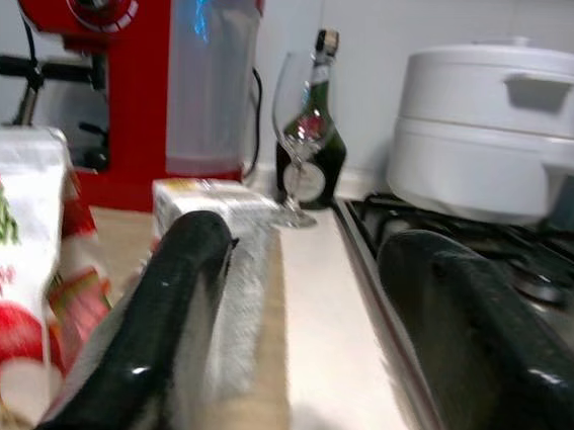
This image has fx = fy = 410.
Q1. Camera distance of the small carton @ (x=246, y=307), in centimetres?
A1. 18.5cm

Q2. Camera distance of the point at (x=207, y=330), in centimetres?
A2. 8.4cm

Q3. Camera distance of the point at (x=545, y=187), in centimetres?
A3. 40.1cm

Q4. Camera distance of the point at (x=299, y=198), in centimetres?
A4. 51.6cm

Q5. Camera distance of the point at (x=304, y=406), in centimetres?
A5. 19.6cm

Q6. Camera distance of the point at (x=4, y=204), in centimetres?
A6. 16.4cm

